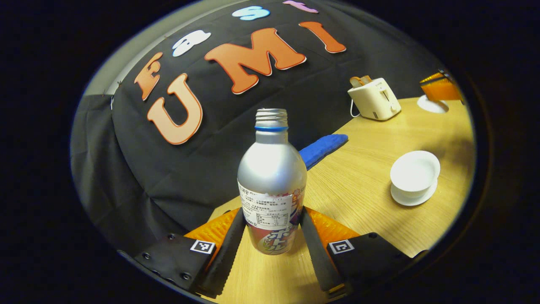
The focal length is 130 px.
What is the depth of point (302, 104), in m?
0.480
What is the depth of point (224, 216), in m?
0.113
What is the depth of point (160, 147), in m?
0.471
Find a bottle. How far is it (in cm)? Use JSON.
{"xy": [272, 172], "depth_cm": 9.0}
